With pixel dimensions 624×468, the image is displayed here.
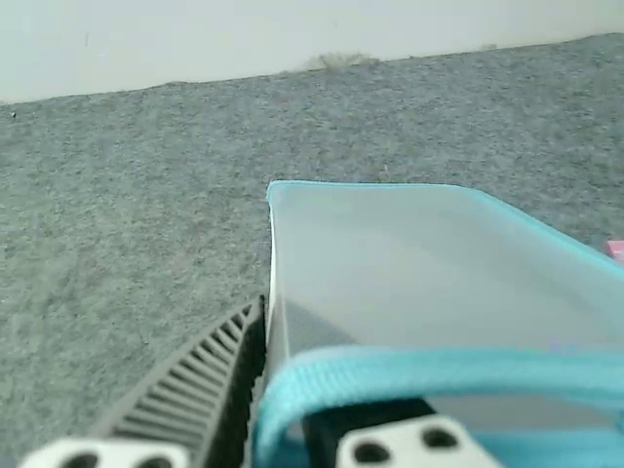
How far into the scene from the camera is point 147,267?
26.3cm

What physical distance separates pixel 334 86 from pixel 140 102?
0.179 meters

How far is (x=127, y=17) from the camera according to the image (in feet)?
1.268

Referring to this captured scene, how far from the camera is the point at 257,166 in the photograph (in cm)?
32.9

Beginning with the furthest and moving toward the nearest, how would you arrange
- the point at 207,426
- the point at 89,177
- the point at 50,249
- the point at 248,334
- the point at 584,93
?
the point at 584,93 → the point at 89,177 → the point at 50,249 → the point at 248,334 → the point at 207,426

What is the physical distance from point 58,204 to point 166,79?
0.178 metres

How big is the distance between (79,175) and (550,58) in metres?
0.430

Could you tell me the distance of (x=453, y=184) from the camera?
29.9 cm

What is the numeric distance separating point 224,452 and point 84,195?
0.932 ft

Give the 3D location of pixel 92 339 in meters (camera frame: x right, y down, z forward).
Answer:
(-0.113, 0.055, 0.230)

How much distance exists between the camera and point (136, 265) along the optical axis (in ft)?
0.869

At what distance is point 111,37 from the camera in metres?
0.395

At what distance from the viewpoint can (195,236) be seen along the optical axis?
279 mm

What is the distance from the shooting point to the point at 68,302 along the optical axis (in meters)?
0.248

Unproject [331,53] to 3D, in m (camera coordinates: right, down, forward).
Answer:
(0.021, -0.178, 0.431)

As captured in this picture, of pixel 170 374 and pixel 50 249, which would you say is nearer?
pixel 170 374

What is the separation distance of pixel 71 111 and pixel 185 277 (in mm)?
246

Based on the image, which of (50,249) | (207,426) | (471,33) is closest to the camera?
(207,426)

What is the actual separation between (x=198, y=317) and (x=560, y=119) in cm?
31.0

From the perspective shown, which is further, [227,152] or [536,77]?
[536,77]

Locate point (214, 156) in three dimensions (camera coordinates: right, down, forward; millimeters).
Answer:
(-74, -61, 340)

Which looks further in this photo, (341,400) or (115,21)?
(115,21)

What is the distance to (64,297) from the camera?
0.822 feet
